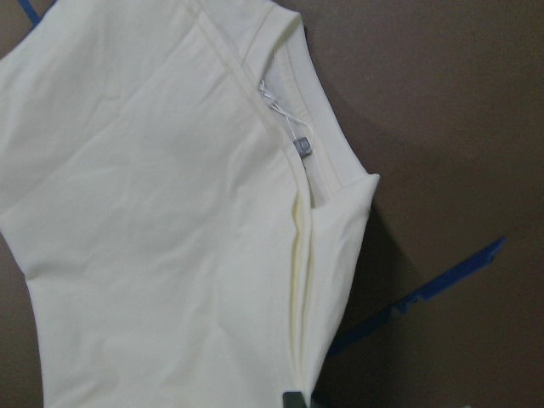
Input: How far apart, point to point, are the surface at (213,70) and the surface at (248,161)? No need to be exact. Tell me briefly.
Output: Taking depth into account, the surface at (213,70) and the surface at (248,161) are 3 inches apart.
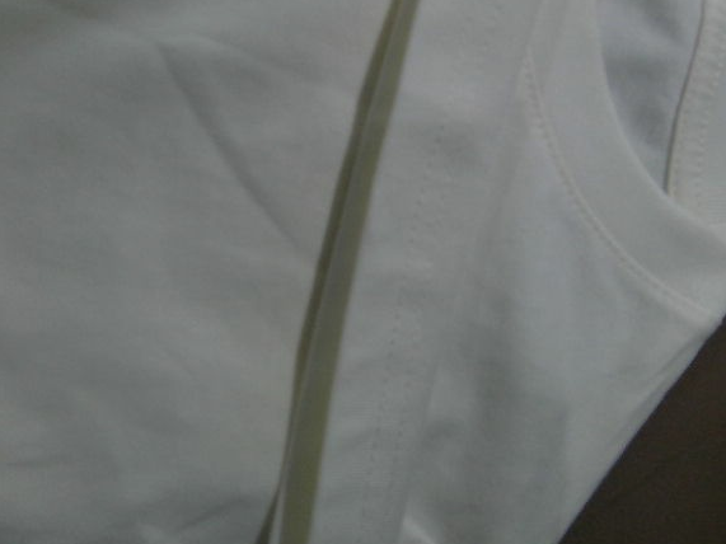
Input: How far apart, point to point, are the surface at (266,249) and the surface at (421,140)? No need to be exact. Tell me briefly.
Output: Taking depth into account, the surface at (266,249) and the surface at (421,140) are 2 inches apart.
